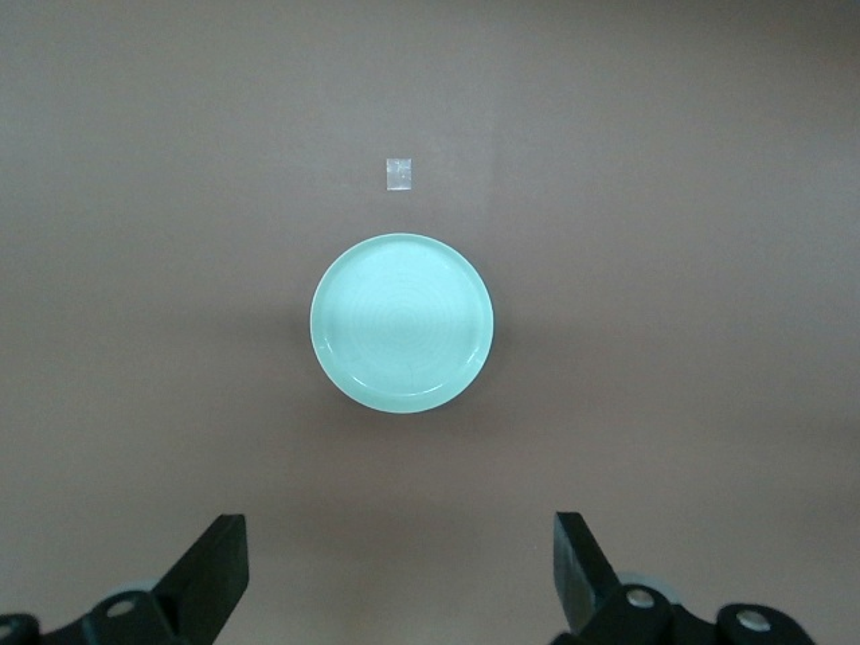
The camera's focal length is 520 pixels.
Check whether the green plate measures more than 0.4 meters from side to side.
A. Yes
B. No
B.
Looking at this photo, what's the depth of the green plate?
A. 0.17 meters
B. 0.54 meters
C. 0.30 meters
B.
